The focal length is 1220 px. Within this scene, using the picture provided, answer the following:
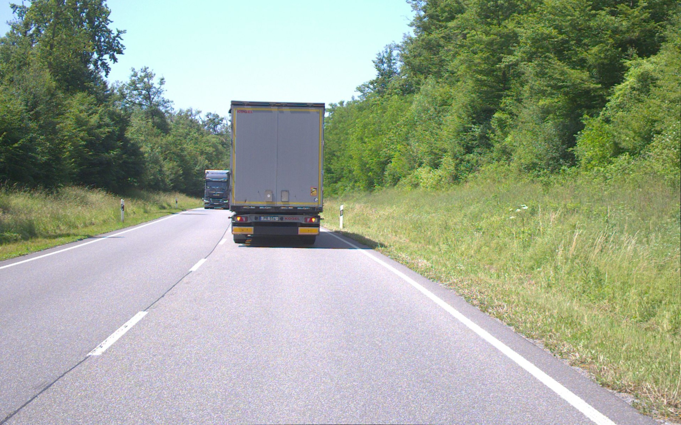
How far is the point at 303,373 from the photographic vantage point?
33.7 feet

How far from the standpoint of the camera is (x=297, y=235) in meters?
33.4

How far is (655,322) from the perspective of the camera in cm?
1459

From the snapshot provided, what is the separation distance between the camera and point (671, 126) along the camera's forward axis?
31.2 m

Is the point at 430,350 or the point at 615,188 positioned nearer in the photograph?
the point at 430,350

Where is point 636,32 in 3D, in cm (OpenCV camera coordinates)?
(991, -580, 4033)

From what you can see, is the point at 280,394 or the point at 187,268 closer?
the point at 280,394

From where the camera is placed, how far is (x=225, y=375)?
10.2 m

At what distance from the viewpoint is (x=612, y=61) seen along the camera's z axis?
40445 millimetres

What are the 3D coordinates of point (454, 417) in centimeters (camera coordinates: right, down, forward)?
(80, 143, 836)

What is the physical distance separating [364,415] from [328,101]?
24.4 metres

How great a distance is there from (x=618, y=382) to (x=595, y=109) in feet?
106

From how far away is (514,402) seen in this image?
8.92 m

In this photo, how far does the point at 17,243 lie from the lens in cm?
3214

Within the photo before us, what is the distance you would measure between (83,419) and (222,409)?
992mm

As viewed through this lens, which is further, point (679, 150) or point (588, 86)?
point (588, 86)

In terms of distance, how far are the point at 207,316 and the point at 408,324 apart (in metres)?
2.47

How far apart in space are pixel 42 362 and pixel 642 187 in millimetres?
23328

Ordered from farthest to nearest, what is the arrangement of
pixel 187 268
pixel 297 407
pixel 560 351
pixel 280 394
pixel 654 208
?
pixel 654 208 > pixel 187 268 > pixel 560 351 > pixel 280 394 > pixel 297 407

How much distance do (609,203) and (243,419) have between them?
24647 millimetres

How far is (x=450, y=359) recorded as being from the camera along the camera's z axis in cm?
1115

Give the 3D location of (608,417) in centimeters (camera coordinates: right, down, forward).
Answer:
(185, 143, 832)

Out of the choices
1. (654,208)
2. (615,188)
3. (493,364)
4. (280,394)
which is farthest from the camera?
(615,188)
